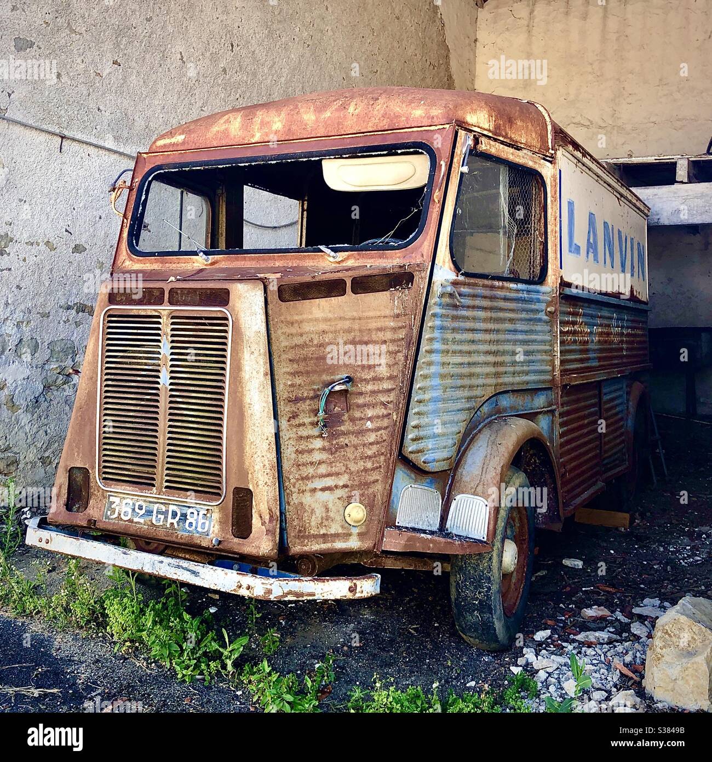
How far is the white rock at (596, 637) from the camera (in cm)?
356.6
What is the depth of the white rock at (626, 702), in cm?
291.6
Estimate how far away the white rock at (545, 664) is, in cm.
326.8
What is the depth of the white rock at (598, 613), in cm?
386.9
